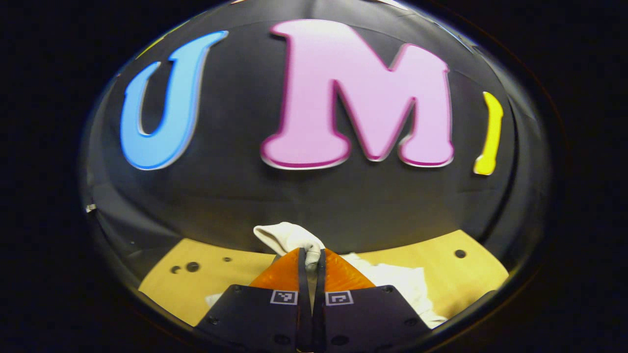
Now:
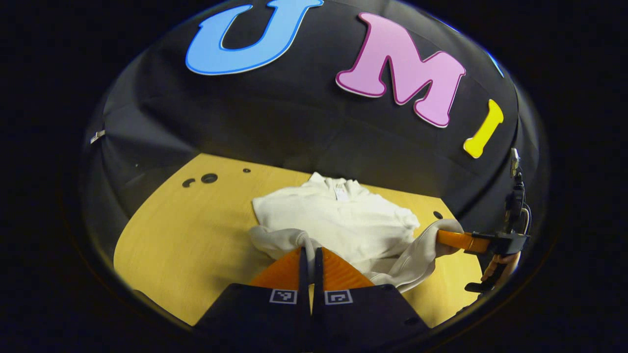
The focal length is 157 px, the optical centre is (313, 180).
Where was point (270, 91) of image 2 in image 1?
[204, 185]
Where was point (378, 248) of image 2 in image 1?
hidden
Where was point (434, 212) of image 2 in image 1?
[456, 251]
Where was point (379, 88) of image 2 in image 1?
[336, 146]
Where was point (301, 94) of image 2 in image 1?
[237, 183]
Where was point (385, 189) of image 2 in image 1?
[391, 251]
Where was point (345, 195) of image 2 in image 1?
hidden
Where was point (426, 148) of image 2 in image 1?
[432, 197]
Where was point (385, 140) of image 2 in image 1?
[372, 210]
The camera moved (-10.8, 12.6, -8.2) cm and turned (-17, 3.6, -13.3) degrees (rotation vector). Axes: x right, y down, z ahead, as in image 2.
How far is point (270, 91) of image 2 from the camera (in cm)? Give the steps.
Same point in image 1: (204, 185)
Lens distortion: too large to triangulate
Depth by eye ≈ 29.9 cm
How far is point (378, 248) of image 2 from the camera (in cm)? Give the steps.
Same point in image 1: hidden, so can't triangulate
Depth by eye ≈ 30.0 cm
